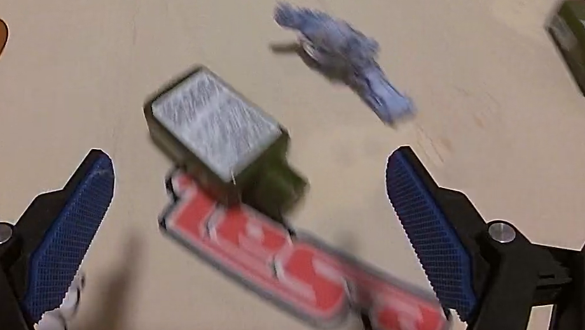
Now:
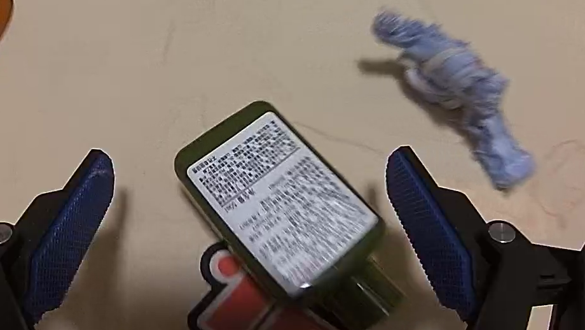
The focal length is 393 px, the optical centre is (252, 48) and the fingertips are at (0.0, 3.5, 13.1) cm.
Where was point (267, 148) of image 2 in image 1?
[204, 91]
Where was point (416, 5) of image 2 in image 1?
[316, 4]
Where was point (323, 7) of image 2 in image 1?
[244, 12]
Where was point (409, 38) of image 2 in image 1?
[300, 20]
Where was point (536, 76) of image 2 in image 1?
[422, 45]
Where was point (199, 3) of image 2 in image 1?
[154, 17]
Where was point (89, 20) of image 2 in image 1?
[71, 36]
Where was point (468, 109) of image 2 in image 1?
[350, 65]
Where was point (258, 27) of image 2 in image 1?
[198, 29]
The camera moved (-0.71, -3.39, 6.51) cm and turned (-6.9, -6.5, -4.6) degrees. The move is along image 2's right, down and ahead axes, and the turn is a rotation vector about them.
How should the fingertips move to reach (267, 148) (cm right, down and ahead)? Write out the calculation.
In image 1: (204, 91)
Lens distortion: small
With the camera's turn undone = (204, 91) rotated by (6.9, 6.5, 4.6) degrees = (248, 41)
Shift in y = 41 - 148 = -107 px
Pixels from centre = 41 - 48 = -7 px
Depth = (focal length * move down - pixels from centre * move ahead) / shift = (393 * (-3.39) - (-7) * 6.51) / (-107) = (-1332.27 - (-45.57)) / (-107) = -1286.7 / (-107) = 12.0 cm
Right of the camera = (x - centre x) * depth / focal length = (267 - 252) * 12.0 / 393 = 0.5 cm
Down from the camera = (y - centre y) * depth / focal length = (148 - 48) * 12.0 / 393 = 3.1 cm
From the fingertips = (right, down, depth) - fingertips = (0.5, 3.1, 12.0) - (0.0, 3.5, 13.1) = (0.5, -0.4, -1.1) cm
Would closing now pinch that exact spot? yes
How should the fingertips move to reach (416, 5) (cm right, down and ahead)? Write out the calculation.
In image 1: (316, 4)
Lens distortion: too large to triangulate
Estimated depth ≈ 18.9 cm
Right of the camera ≈ 8.4 cm
Down from the camera ≈ -2.2 cm
From the fingertips = (right, down, depth) - fingertips = (8.4, -2.2, 18.9) - (0.0, 3.5, 13.1) = (8.4, -5.7, 5.8) cm
Would closing now pinch that exact spot? no
